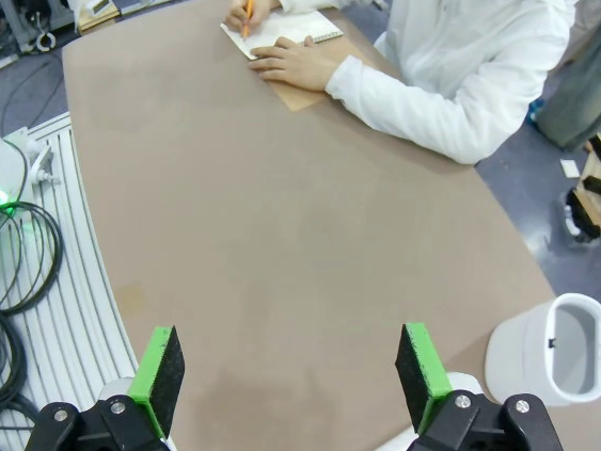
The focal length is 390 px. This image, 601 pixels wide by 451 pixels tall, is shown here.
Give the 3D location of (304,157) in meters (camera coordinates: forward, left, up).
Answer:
(0.586, -0.007, 0.104)

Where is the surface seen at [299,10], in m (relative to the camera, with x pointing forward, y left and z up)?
(0.741, 0.001, 0.460)

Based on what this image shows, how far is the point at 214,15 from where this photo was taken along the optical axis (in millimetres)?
727

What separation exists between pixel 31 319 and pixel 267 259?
0.46 metres

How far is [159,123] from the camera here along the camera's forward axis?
589mm

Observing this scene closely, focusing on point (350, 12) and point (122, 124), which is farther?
point (350, 12)

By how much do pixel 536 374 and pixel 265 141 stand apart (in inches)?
19.67

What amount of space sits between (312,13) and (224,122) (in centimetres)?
35.8

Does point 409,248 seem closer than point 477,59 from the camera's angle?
Yes

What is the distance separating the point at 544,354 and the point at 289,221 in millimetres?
372

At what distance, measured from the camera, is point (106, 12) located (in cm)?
155.9

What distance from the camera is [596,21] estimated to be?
1.33 metres

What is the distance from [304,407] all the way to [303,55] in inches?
21.58

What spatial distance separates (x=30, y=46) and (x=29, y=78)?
245 mm

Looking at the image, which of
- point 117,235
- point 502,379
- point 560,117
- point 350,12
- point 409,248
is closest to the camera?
point 502,379

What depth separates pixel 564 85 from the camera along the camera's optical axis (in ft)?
5.75

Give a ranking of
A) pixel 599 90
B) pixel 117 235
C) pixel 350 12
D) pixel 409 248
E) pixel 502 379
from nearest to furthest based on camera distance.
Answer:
pixel 502 379, pixel 117 235, pixel 409 248, pixel 599 90, pixel 350 12

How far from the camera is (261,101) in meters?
0.63

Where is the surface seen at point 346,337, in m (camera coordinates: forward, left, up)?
(0.479, -0.059, -0.143)

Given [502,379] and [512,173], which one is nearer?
[502,379]

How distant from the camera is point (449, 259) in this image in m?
0.54

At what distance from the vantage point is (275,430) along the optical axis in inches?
16.55

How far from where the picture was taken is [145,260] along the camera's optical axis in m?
0.49
